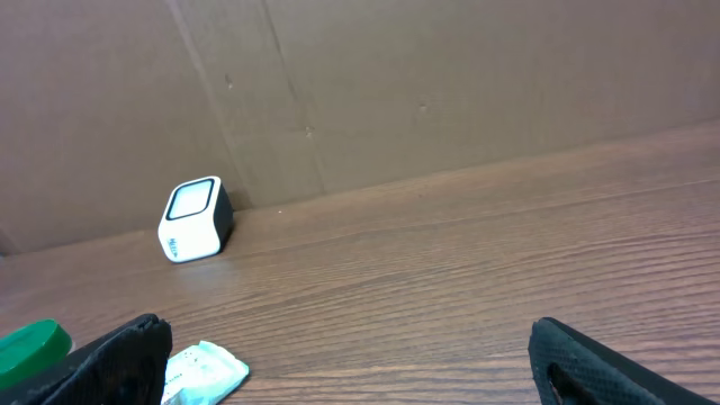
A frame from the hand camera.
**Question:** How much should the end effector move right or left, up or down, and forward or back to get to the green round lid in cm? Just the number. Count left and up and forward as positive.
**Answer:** (+27.6, -17.2, +15.7)

